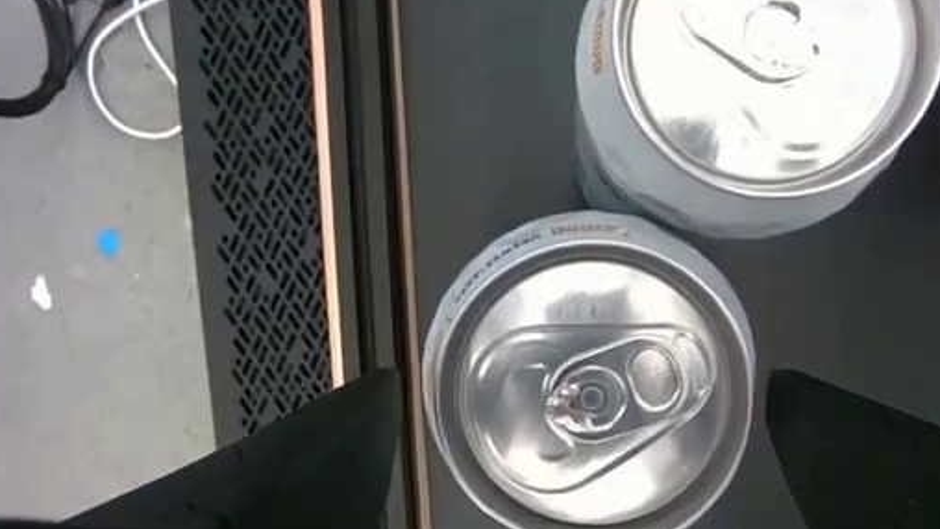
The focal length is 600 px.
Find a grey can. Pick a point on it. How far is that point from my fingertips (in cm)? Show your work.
Where the fingertips would meet: at (599, 392), depth ~ 11.0 cm
Grey can: at (589, 363), depth ~ 9.4 cm
Forward = object depth - fingertip depth = 9.4 - 11.0 = -1.6 cm
Right of the fingertips ~ -0.3 cm
Down from the fingertips ~ -0.7 cm
Total distance = sqrt(forward**2 + right**2 + down**2) = sqrt((-1.6)**2 + (-0.3)**2 + (-0.7)**2) = 1.8 cm
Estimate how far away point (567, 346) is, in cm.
9.4
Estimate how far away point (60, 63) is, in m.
1.037
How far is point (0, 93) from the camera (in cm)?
106.0
